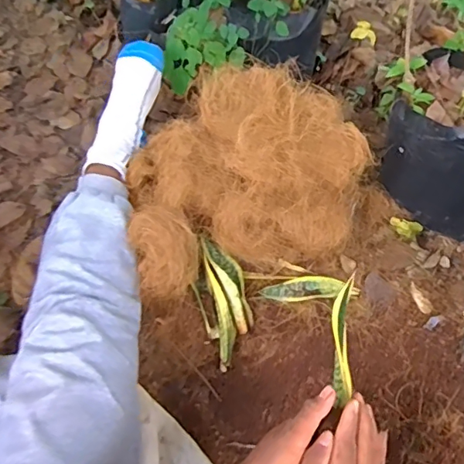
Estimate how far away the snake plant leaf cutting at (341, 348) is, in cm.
51.8
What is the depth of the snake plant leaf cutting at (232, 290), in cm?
75.6
